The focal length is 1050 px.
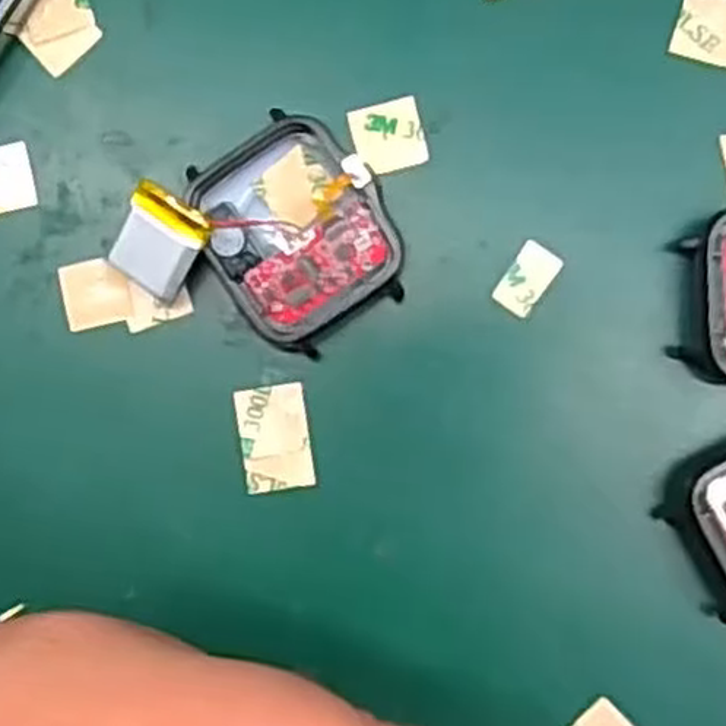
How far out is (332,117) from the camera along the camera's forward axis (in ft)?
0.764

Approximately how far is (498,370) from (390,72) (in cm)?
7.1

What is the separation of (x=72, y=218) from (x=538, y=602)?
0.135 metres

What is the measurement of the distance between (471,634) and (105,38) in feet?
0.516

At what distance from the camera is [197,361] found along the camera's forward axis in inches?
9.24

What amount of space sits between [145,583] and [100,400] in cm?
4.2

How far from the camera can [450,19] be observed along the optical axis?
9.20 inches

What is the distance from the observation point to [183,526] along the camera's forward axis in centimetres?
23.3

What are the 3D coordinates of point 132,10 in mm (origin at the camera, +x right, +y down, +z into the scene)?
(-53, -82, 235)

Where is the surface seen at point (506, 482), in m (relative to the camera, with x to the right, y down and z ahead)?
(0.031, 0.026, 0.235)

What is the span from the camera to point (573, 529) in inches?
9.26

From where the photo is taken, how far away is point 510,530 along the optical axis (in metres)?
0.235

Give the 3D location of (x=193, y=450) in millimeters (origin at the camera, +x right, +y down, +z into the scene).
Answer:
(-38, 20, 235)

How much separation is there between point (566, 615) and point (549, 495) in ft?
0.084

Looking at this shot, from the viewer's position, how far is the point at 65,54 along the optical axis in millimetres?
234

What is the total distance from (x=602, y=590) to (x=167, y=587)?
0.095 metres

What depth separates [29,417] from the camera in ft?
0.773

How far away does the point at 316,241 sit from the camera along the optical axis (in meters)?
0.225
